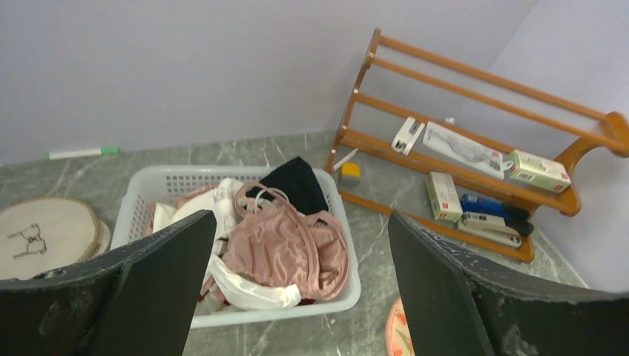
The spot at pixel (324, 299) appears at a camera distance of 0.480 m.
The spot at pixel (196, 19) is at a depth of 0.534 m.
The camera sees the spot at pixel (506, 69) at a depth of 0.859 m.
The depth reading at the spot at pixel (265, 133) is 0.784 m.
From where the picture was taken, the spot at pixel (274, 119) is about 0.764 m away.
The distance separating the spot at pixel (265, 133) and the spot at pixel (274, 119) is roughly 0.043 m.
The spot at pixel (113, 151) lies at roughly 0.663 m from the camera.
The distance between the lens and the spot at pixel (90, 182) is 0.610 m.
